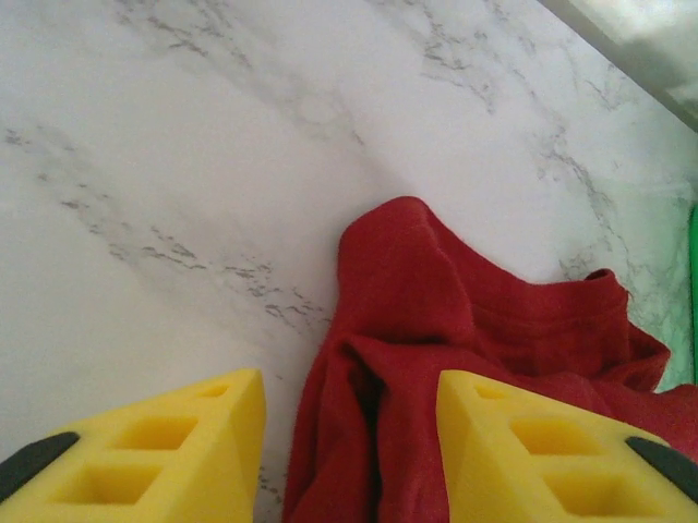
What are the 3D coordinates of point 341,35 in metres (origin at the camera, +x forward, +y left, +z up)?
(0.133, 0.002, 0.070)

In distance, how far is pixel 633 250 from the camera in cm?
28.3

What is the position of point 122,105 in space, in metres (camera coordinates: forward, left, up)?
(0.094, 0.050, 0.035)

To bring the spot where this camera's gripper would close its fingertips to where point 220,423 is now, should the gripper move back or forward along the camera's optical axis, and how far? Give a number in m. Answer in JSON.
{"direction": "back", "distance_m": 0.026}

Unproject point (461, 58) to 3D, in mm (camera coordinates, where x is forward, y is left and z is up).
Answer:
(171, -46, 81)

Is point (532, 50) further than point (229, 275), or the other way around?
point (532, 50)

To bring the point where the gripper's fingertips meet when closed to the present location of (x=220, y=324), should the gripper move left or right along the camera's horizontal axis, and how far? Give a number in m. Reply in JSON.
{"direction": "left", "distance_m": 0.033}

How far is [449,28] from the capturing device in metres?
0.166

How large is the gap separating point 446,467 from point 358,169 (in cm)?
8.8

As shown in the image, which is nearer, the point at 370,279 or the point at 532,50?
the point at 370,279

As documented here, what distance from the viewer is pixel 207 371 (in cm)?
10.6

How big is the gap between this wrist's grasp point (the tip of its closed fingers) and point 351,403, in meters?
0.013

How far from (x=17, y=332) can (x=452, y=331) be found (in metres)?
0.100

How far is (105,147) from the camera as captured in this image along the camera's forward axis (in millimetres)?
92

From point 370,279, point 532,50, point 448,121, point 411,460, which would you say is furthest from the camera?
point 532,50

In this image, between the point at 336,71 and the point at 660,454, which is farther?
the point at 336,71

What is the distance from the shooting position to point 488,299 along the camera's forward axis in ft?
0.555

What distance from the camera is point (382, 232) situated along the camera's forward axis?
12.4 cm

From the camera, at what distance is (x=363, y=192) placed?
0.137m

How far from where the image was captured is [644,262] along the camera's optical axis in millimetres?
294

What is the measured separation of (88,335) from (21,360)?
12 millimetres

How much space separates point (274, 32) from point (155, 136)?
0.047 metres

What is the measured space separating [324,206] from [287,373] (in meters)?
0.049

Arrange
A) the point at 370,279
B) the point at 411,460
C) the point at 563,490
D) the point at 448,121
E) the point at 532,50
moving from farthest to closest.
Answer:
the point at 532,50
the point at 448,121
the point at 370,279
the point at 411,460
the point at 563,490

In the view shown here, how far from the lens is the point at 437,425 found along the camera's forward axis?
0.317 ft

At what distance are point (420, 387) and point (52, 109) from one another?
0.100 metres

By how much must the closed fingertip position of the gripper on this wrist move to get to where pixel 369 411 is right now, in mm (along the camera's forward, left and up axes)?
(15, -5, -9)
